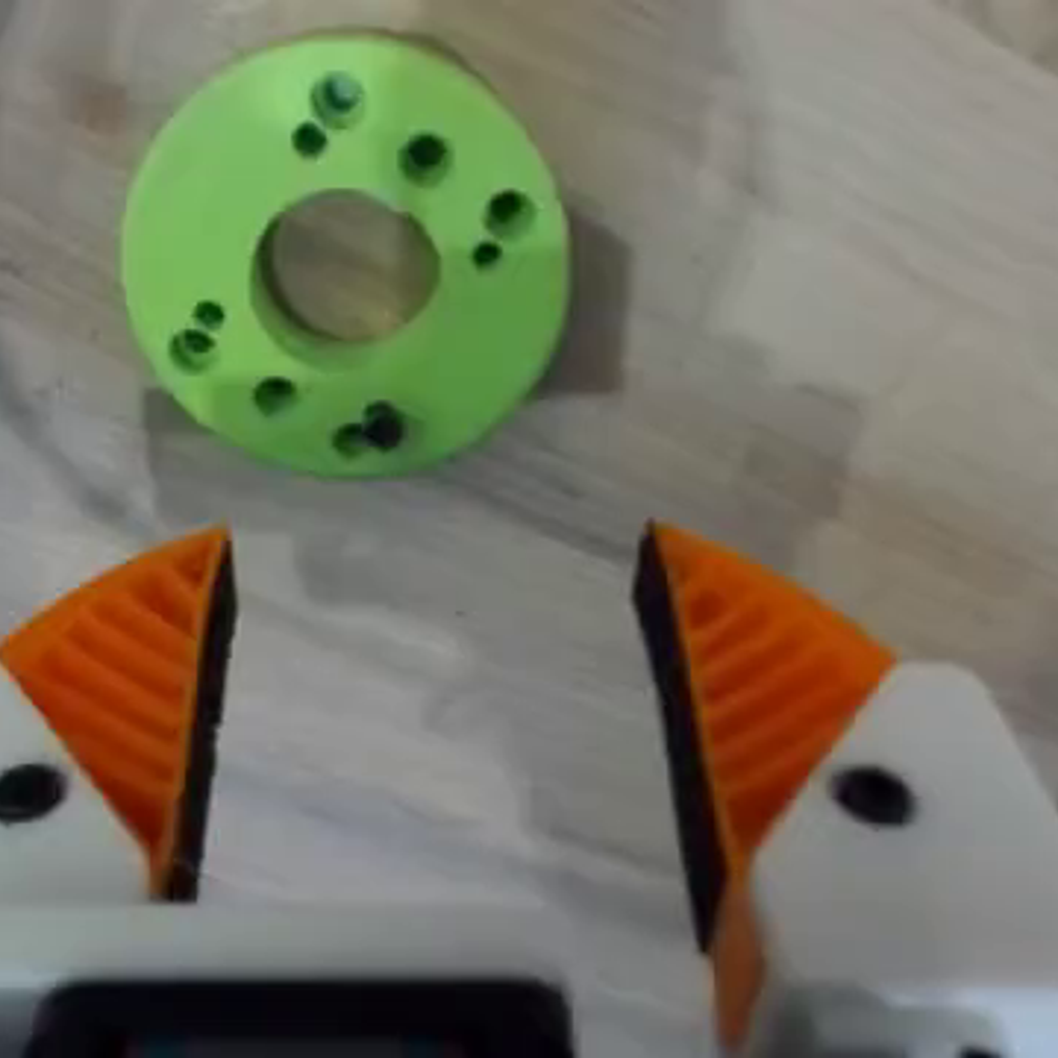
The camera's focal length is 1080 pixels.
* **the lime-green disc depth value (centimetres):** 20.5
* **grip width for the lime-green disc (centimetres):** 8.7
